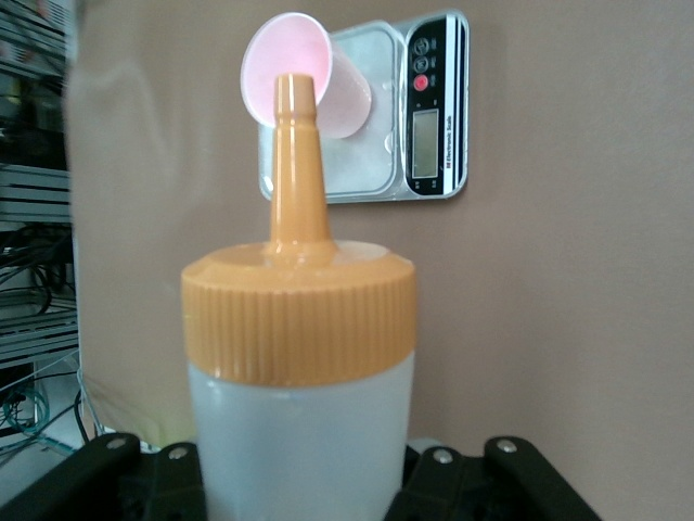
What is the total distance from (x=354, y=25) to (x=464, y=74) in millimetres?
131

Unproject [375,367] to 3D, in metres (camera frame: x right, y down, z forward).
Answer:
(0.004, 0.017, 0.069)

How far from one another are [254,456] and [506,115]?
0.331 m

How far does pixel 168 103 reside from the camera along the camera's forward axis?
530 millimetres

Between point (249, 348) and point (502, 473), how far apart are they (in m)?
0.071

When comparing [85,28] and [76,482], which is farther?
[85,28]

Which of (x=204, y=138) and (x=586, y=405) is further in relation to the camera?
(x=204, y=138)

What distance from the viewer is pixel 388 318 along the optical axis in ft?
0.570

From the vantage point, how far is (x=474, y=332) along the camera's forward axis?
353mm

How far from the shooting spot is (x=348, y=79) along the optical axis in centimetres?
29.6

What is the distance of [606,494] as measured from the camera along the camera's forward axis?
309mm

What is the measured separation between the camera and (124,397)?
615 mm

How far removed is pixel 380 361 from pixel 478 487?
53mm

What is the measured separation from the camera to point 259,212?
1.521 feet

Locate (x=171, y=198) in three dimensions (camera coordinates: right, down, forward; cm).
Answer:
(-22.8, -8.2, 53.5)

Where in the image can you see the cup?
(293,66)

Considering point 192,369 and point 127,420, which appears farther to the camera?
point 127,420

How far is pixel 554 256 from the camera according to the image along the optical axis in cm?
31.9
